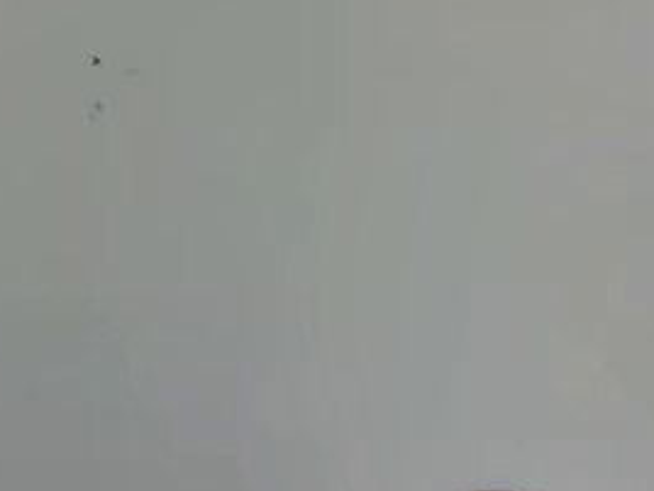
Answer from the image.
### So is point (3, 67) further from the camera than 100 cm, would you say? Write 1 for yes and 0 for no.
0

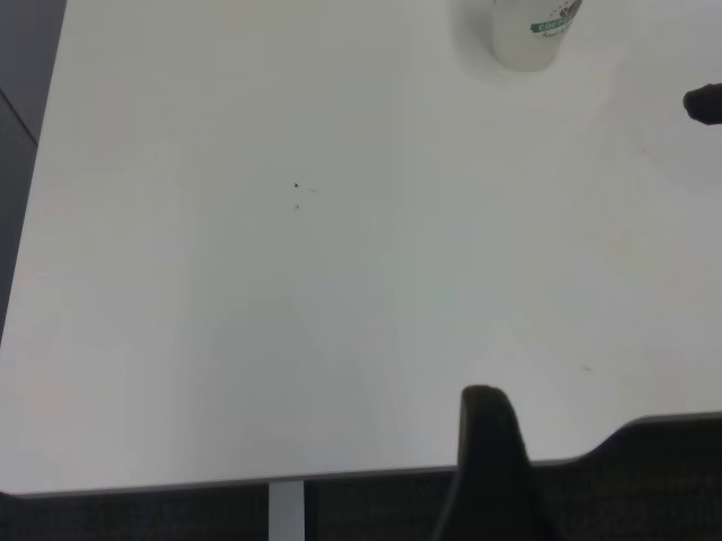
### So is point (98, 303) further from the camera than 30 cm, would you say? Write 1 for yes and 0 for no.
1

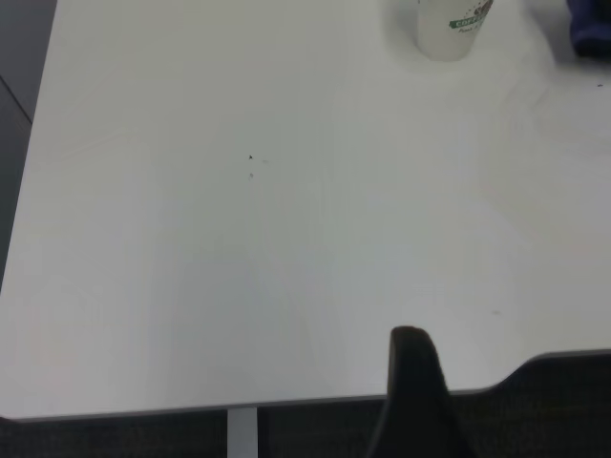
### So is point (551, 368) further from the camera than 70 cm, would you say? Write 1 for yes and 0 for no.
1

